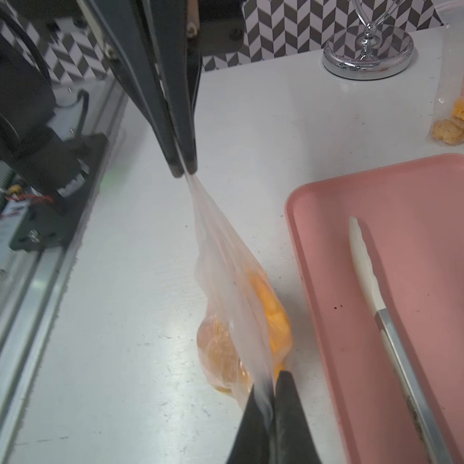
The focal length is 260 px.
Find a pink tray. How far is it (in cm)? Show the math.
Pixel: (440, 215)
Opposite edges: (447, 154), (447, 425)
Apparent size = 425 - 154 = 271 px
Physical size ≈ 27.3 cm
Depth = focal length · physical size / apparent size = 260 · 27.3 / 271 = 26.2 cm
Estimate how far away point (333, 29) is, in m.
0.519
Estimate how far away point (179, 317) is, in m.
0.249
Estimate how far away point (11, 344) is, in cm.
22.5
